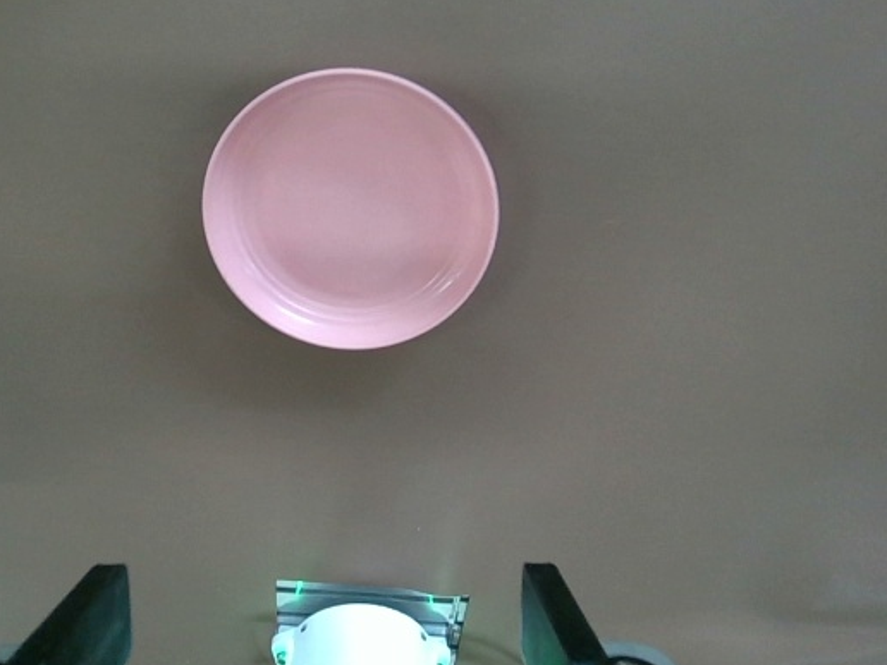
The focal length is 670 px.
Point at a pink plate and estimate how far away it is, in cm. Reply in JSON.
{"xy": [351, 195], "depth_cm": 46.5}
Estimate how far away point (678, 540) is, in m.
0.623
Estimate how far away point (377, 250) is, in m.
0.485
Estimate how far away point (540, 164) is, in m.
0.453
